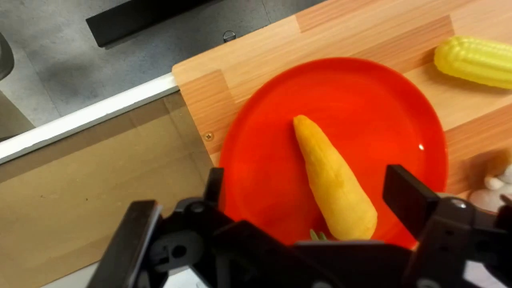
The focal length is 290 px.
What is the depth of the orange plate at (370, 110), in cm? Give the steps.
Real size ~ 18.0 cm
Opposite edges: (222, 148), (446, 154)
Size in pixels = sqrt((446 - 222)**2 + (154 - 148)**2) = 224 px
Distance from the camera = focal length * real size / size in pixels = 290 * 18.0 / 224 = 23.3 cm
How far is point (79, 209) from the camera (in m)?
0.344
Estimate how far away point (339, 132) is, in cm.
24.4
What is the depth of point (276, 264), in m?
0.076
